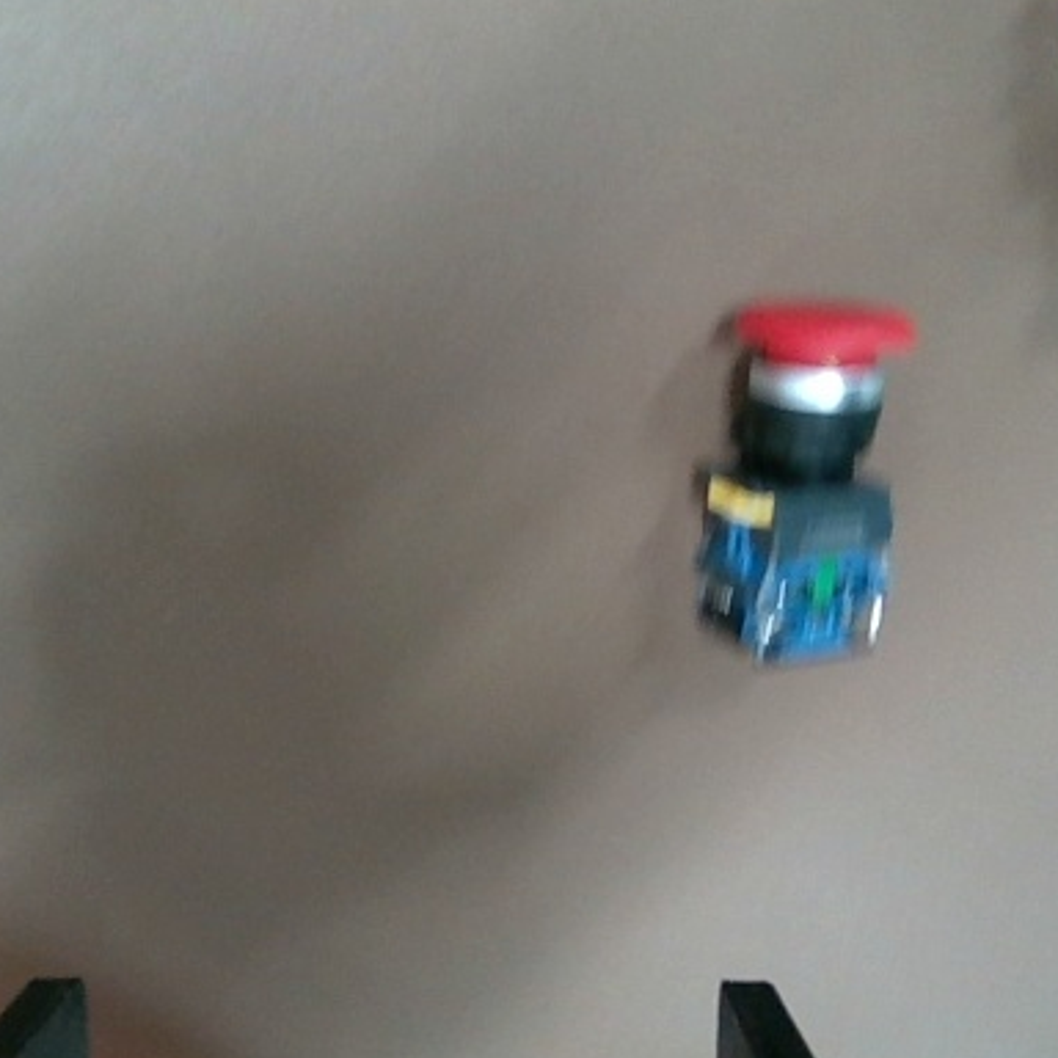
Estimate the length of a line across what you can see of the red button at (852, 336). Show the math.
Physical size: about 4.0 cm
Endpoints: (737, 336), (916, 336)
Size in the image = 916 - 737 = 179 px
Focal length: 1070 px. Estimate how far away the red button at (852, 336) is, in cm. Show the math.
Distance from the camera = focal length * physical size / size in the image = 1070 * 4.0 / 179 = 23.9 cm
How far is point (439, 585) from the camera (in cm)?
24.4
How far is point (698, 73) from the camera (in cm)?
22.9
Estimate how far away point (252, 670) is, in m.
0.234
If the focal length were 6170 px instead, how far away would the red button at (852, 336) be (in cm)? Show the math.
Distance from the camera = focal length * physical size / size in the image = 6170 * 4.0 / 179 = 137.9 cm
